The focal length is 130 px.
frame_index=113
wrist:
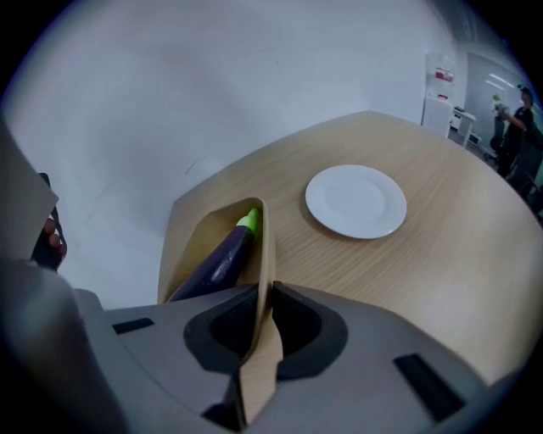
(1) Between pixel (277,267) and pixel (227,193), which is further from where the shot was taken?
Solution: pixel (227,193)
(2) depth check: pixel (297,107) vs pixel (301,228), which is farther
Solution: pixel (297,107)
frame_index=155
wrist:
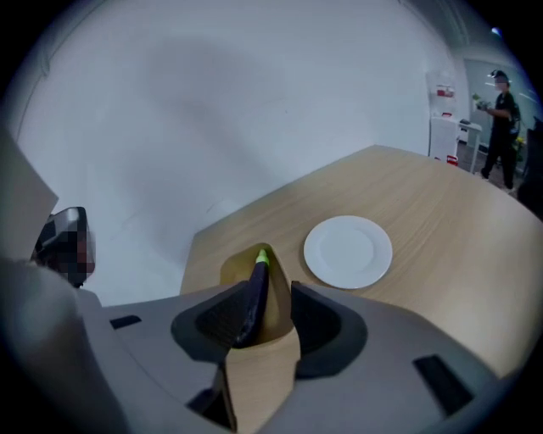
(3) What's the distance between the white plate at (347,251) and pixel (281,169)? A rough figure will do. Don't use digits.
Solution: thirty-eight centimetres
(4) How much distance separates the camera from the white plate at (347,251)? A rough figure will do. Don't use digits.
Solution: nineteen centimetres
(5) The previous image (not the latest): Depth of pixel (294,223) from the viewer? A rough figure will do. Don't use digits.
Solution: nineteen centimetres
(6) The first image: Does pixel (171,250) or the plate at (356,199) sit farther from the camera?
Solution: pixel (171,250)
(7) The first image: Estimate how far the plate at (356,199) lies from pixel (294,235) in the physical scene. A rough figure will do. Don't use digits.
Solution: ten centimetres
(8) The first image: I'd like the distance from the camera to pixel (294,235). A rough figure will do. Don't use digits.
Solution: seventeen centimetres
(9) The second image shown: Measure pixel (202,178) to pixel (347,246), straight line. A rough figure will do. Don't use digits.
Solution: forty-six centimetres
